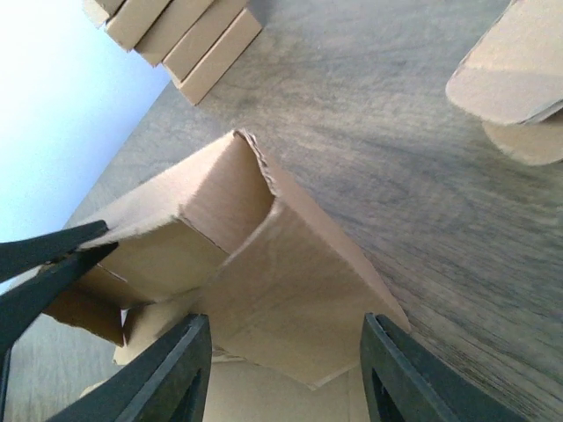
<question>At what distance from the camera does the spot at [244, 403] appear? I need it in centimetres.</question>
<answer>The depth is 17.7 centimetres.</answer>
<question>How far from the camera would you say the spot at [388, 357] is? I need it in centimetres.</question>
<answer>Looks like 7.2 centimetres.</answer>
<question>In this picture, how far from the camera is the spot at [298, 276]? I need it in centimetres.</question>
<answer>10.2 centimetres from the camera.</answer>
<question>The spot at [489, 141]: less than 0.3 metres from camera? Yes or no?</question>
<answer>Yes.</answer>
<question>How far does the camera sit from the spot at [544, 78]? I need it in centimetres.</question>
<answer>I'd estimate 14.5 centimetres.</answer>
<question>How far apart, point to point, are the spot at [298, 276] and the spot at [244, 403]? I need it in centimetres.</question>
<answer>I get 11.3 centimetres.</answer>
